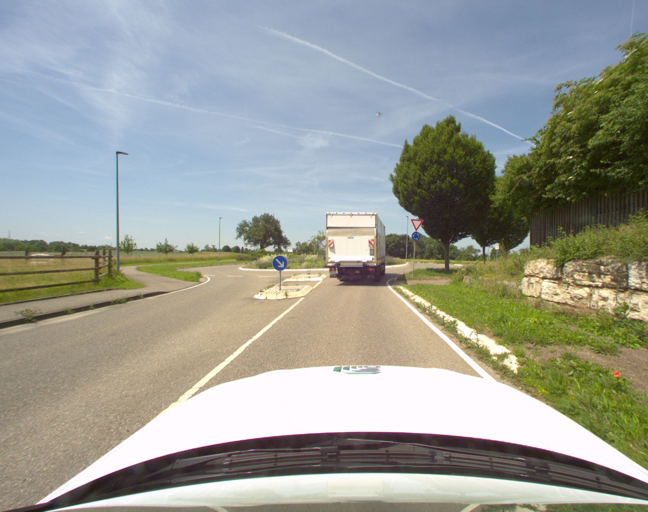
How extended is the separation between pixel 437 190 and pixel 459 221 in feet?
8.44

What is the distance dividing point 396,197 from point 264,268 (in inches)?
663

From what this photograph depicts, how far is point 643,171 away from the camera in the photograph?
529 cm

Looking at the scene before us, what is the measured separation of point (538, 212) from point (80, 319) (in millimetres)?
14637

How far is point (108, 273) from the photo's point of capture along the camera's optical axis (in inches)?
655

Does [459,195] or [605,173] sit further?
[459,195]

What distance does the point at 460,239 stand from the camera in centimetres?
1910

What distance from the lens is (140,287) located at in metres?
14.8

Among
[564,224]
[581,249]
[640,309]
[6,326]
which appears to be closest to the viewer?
[640,309]

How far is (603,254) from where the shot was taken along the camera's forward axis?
5101 millimetres

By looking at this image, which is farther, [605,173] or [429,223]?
[429,223]

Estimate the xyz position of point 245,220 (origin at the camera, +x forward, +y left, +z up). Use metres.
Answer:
(79.97, 20.41, 9.27)

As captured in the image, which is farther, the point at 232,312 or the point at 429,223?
the point at 429,223

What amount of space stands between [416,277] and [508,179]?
9.09 metres

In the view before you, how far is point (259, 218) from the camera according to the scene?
8117cm

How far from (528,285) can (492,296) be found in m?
1.26

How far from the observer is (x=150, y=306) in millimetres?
9858

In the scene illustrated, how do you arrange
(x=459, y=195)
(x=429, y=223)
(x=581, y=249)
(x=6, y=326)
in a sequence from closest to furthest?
(x=581, y=249) → (x=6, y=326) → (x=459, y=195) → (x=429, y=223)

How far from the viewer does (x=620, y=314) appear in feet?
14.7

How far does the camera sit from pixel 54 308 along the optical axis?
8.80 m

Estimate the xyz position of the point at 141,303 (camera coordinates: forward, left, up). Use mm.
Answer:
(10500, 6095, -1590)

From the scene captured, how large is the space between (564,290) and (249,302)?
8967 mm

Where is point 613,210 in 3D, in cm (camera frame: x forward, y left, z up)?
(698, -774, 119)
